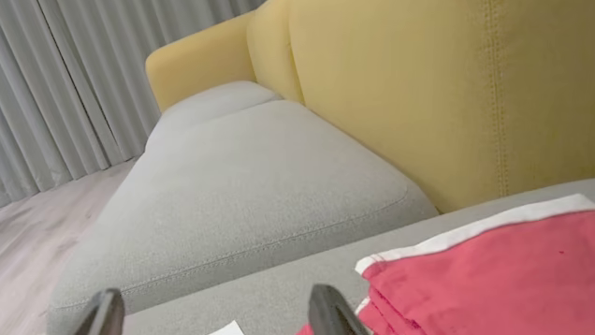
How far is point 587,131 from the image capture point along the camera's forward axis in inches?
22.47

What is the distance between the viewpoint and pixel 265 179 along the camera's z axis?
72.5 cm

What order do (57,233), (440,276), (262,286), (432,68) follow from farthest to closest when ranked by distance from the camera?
(57,233) → (432,68) → (262,286) → (440,276)

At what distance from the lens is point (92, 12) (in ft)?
11.085

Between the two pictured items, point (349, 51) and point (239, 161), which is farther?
point (349, 51)

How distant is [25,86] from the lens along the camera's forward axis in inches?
132.94

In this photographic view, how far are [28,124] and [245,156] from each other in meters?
3.237

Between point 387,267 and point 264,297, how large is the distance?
0.121 m

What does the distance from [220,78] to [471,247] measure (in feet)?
8.614

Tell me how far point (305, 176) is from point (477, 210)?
0.904 ft

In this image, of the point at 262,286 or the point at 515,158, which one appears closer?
the point at 262,286

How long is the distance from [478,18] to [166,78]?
2457 mm

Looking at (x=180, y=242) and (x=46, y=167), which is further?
(x=46, y=167)

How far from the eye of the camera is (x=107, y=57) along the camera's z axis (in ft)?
11.348

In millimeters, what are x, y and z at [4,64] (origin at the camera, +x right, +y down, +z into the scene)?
(-2175, -801, 3315)

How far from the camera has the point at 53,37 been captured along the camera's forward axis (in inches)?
131.88

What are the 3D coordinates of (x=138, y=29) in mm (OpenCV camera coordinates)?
(-1158, -1004, 3466)

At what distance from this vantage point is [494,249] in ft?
0.907

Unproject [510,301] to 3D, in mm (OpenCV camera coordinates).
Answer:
(100, 64, 230)

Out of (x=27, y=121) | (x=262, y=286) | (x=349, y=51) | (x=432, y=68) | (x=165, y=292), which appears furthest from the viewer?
(x=27, y=121)

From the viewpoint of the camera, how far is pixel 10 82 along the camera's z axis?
3349 millimetres

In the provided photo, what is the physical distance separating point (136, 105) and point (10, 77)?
0.959 meters

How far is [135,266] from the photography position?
0.582m
